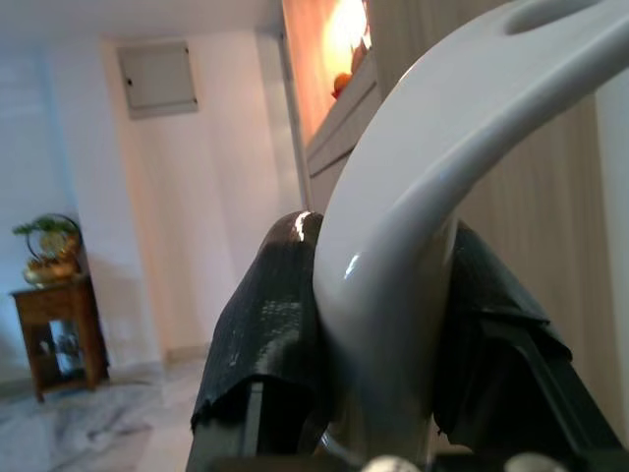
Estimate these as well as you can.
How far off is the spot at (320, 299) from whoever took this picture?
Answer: 6.0 cm, roughly.
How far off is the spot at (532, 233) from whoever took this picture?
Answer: 84.0 cm, roughly.
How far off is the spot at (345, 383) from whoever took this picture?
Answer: 6.3 cm, roughly.
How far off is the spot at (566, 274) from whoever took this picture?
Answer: 85.6 cm, roughly.
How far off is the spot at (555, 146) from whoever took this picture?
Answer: 82.7 cm, roughly.
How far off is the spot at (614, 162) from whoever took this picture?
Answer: 82.5 cm, roughly.
